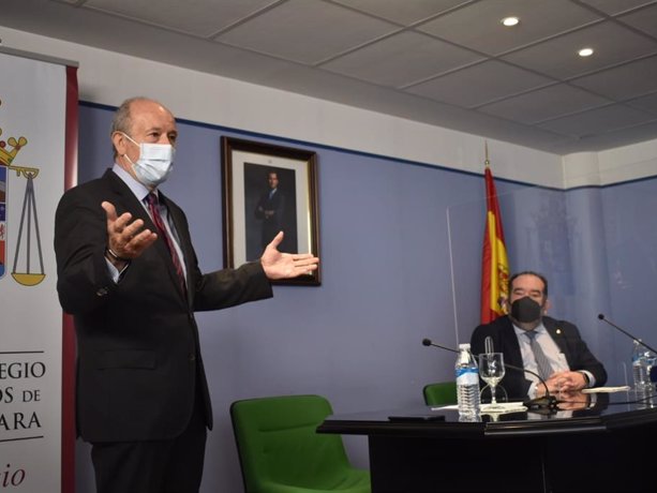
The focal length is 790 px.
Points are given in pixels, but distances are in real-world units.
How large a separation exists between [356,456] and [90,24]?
114 inches

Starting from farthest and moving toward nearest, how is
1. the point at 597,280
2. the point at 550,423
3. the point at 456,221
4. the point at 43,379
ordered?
the point at 456,221 → the point at 597,280 → the point at 43,379 → the point at 550,423

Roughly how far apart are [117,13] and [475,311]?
334 centimetres

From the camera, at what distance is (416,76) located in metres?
4.70

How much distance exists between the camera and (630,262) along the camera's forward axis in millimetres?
4387

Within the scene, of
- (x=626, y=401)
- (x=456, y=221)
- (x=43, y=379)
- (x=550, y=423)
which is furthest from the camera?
(x=456, y=221)

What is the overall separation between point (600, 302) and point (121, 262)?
3.16 metres

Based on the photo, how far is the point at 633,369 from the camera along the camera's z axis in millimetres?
3763

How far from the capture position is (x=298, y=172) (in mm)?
4771

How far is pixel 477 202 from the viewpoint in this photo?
577 cm

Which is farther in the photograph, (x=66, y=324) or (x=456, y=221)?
(x=456, y=221)

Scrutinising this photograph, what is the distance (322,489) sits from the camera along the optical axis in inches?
146

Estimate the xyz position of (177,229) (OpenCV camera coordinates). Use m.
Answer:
(-0.47, -0.05, 2.44)

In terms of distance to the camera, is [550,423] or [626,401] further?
[626,401]

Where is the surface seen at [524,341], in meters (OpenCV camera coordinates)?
(0.93, 0.45, 3.77)

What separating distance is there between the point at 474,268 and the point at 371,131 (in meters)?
1.32

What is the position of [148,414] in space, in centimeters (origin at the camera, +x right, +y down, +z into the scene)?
(-47, 44, 206)

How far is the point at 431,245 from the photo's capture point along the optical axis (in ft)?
18.3

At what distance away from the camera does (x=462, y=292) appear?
570cm

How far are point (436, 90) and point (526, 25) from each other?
1010mm

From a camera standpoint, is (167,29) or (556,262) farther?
(556,262)

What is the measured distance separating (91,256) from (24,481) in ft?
5.66

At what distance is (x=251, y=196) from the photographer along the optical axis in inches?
177
